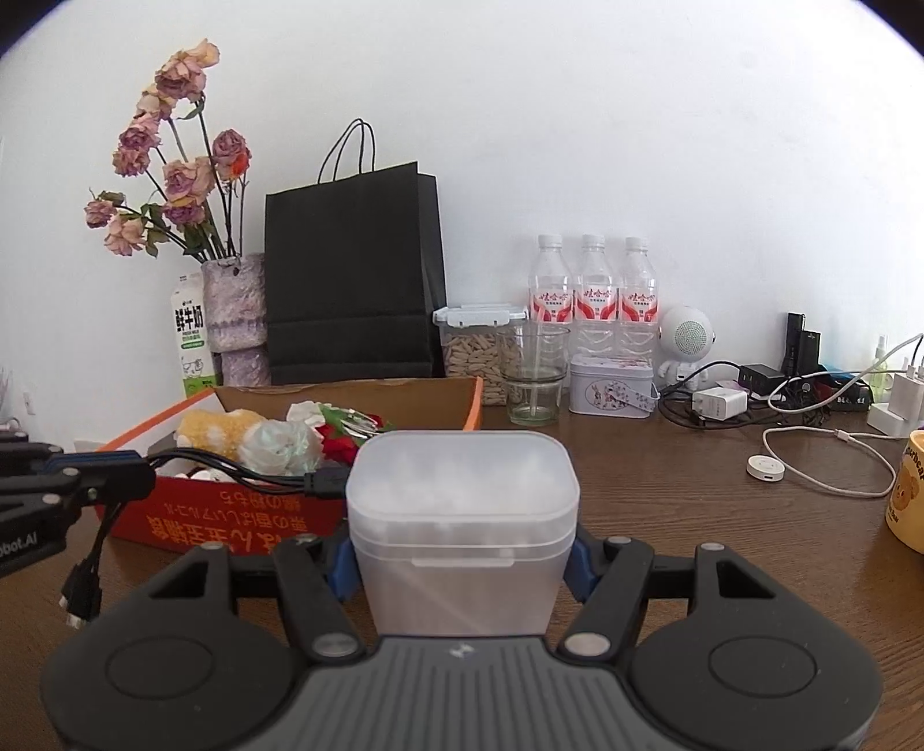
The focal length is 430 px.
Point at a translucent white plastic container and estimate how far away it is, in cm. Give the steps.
Location: (463, 525)
Endpoints: (350, 533), (574, 533)
Span in the image = 574 − 350 = 224 px
Actual span ≈ 5.4 cm
Depth = focal length × actual span ÷ span in the image = 430 × 5.4 ÷ 224 = 10.4 cm
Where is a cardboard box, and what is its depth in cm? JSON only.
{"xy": [184, 512], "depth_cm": 24.8}
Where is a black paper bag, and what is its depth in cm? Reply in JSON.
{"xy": [354, 249], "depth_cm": 53.2}
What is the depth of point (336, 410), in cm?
32.9
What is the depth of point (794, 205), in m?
0.481
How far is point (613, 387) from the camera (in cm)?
50.3
